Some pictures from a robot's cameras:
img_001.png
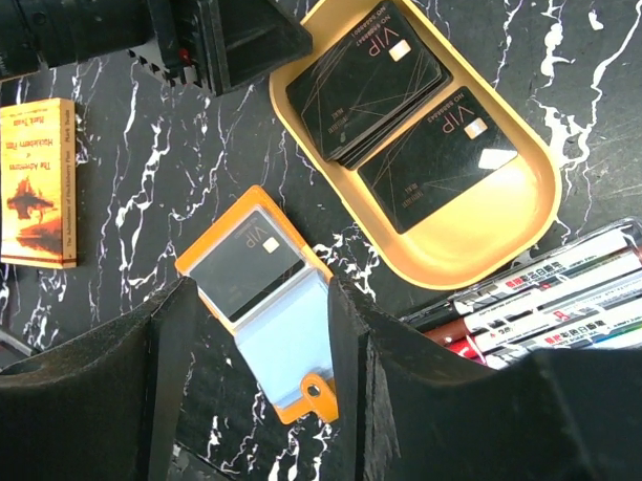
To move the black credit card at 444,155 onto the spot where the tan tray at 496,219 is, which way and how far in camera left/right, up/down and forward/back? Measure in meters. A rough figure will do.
right 0.02 m / down 0.04 m / back 0.02 m
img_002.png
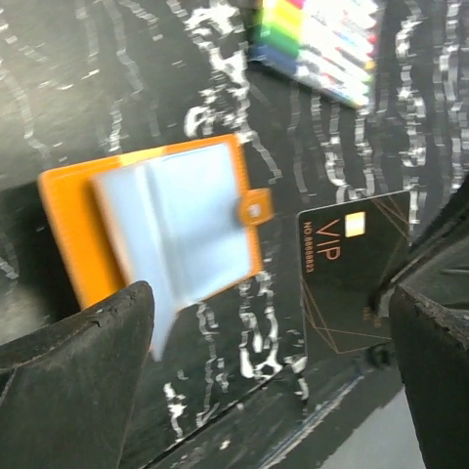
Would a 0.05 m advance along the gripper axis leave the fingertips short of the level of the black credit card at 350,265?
no
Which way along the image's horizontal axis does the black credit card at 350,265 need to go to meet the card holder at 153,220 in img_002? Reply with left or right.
left
